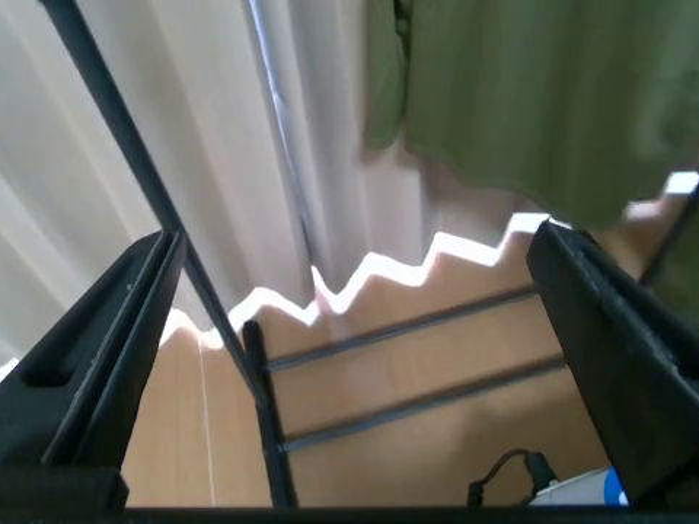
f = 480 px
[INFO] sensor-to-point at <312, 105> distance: 27.0 in
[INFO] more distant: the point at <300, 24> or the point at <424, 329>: the point at <424, 329>
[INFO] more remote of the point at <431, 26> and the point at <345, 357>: the point at <345, 357>
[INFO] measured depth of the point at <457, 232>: 41.1 in
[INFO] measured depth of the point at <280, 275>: 37.1 in
